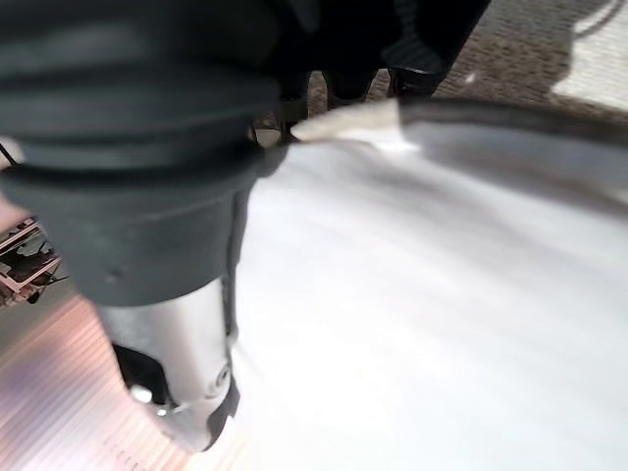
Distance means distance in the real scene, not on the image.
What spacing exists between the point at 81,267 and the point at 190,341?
0.135ft

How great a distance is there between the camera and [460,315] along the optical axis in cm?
10.0

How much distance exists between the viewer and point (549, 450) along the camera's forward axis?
0.09 m

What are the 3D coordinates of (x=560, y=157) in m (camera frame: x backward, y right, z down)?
(-0.104, 0.088, -0.031)

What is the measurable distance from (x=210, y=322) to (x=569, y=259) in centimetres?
11.9

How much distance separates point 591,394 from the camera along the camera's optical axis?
0.09m

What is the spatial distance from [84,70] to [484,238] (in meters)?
0.12

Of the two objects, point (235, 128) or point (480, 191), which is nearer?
point (235, 128)

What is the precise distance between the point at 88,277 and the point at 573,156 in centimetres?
15.8

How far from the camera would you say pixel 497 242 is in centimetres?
10.2

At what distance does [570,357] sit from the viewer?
90 mm

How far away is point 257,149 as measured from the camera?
0.09 m

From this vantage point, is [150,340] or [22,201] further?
[150,340]

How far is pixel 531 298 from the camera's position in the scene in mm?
97

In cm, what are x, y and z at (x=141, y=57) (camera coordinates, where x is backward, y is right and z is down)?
(-6.2, -3.1, -3.9)

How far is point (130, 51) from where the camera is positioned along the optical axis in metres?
0.06

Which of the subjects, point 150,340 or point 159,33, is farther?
point 150,340

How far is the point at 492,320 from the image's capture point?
0.319 feet

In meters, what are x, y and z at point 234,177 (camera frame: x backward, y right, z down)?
(-0.082, -0.017, -0.020)

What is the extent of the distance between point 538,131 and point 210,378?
148 millimetres

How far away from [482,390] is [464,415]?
1.1 centimetres
